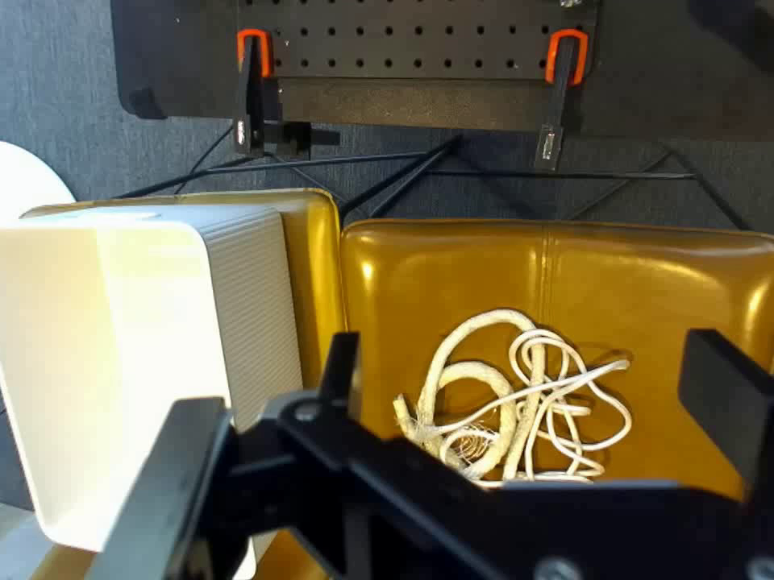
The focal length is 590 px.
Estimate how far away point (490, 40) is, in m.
0.486
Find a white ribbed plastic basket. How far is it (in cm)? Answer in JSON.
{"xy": [138, 292], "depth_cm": 74.7}
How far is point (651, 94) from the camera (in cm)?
46.9
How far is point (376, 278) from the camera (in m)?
0.650
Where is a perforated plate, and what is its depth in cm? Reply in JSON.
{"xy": [352, 39], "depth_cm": 51.6}
